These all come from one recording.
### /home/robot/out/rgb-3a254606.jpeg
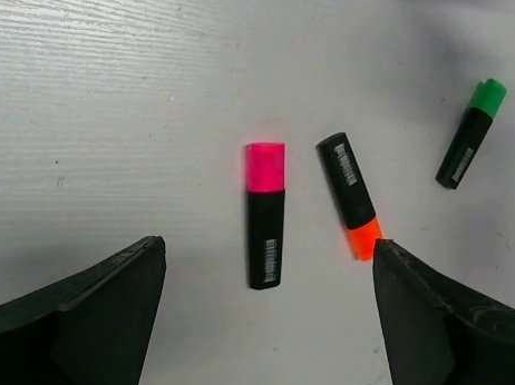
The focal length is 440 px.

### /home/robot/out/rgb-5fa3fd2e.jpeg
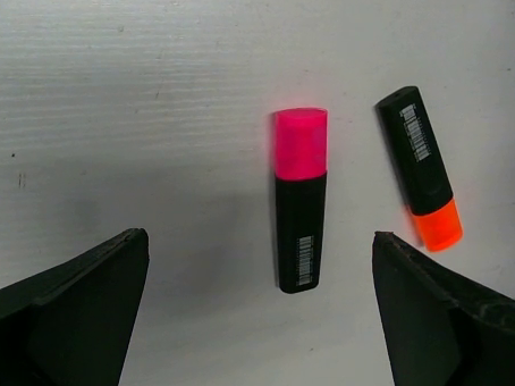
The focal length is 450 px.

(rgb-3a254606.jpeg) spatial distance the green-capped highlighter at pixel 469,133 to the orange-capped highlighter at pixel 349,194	14.1 centimeters.
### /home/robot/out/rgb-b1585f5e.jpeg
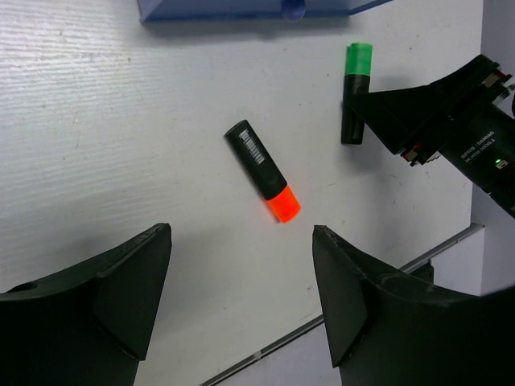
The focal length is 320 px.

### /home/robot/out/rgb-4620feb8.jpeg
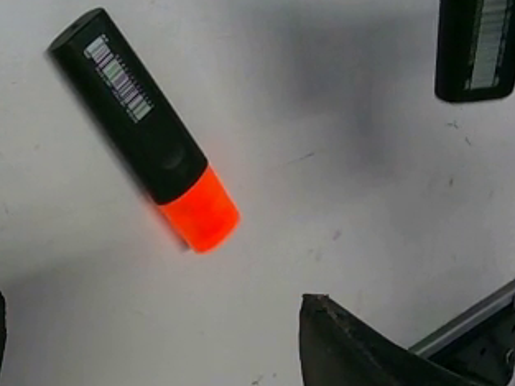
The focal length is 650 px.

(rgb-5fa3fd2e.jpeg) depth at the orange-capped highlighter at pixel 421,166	24.3 centimeters.
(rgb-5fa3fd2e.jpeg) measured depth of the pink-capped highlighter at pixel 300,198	22.6 centimeters.
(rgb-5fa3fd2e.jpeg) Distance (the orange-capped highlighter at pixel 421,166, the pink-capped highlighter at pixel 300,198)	7.3 centimeters.
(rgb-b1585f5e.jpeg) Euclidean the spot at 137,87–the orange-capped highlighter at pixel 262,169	12.1 centimeters.
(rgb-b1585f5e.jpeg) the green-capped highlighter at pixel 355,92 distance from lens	33.4 centimeters.
